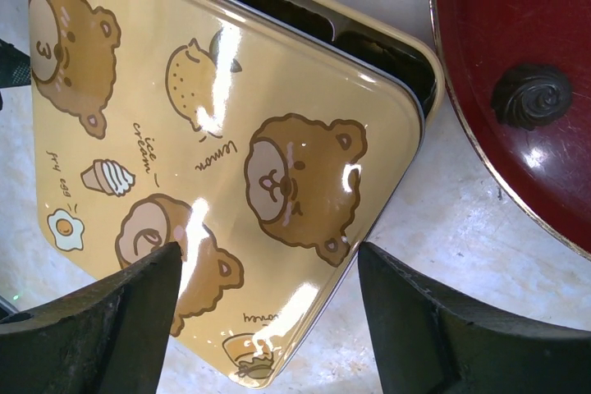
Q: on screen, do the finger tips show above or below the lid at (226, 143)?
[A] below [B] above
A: [A] below
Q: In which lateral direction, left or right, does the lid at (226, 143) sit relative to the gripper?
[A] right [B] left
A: [B] left
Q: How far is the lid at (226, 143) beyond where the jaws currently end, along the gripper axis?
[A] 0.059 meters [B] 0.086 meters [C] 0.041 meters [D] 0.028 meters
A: [D] 0.028 meters
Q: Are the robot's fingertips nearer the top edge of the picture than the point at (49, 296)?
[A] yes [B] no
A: [A] yes
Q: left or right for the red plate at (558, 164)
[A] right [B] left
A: [A] right
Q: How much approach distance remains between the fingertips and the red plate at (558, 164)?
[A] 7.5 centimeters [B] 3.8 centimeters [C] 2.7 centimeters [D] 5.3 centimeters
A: [B] 3.8 centimeters
